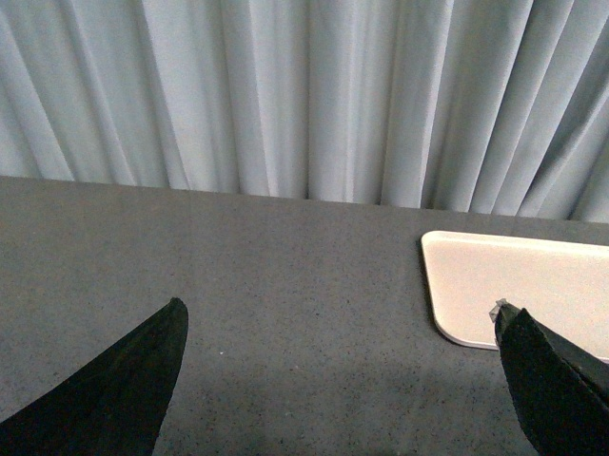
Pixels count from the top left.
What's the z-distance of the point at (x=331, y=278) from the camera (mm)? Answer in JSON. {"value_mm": 505}
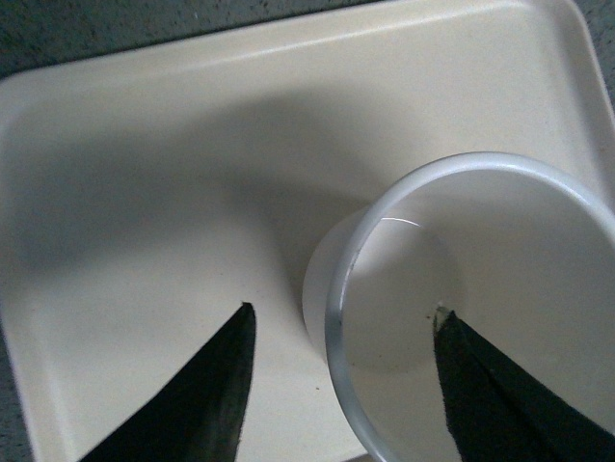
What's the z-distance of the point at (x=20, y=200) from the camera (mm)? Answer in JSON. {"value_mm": 177}
